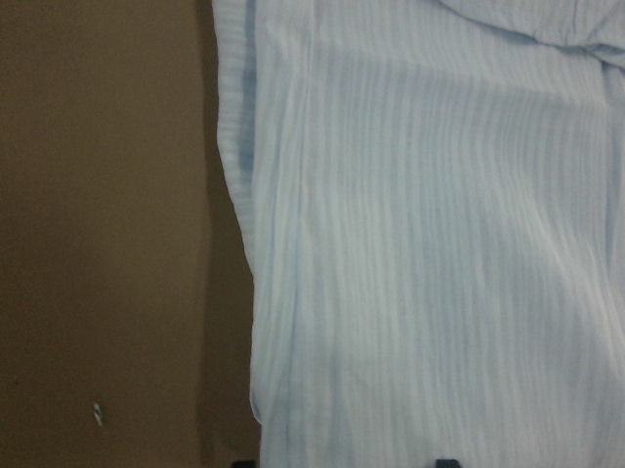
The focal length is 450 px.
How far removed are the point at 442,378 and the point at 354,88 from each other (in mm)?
121

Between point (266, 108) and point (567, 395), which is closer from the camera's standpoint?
point (266, 108)

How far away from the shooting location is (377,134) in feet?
0.596

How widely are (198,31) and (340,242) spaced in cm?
9.7

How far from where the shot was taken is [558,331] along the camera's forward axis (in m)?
0.190

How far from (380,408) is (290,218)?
0.260ft

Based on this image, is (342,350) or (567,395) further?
(567,395)

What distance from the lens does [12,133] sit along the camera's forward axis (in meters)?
0.160

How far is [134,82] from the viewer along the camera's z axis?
6.62 inches

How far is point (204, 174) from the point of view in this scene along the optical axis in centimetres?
17.1

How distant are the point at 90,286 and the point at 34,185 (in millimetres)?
41

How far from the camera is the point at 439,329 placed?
184 mm

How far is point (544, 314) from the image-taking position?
190mm

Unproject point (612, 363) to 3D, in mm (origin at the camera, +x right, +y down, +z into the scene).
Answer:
(126, 53, 190)

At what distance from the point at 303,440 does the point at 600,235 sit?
153mm

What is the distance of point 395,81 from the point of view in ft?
0.600

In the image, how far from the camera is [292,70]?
0.172m

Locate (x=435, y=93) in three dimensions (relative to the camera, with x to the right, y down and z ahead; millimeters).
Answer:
(50, -59, 186)

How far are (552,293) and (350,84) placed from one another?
0.120 metres

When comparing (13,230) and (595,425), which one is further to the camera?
(595,425)

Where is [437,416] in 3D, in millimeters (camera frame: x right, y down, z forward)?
(49, 71, 179)
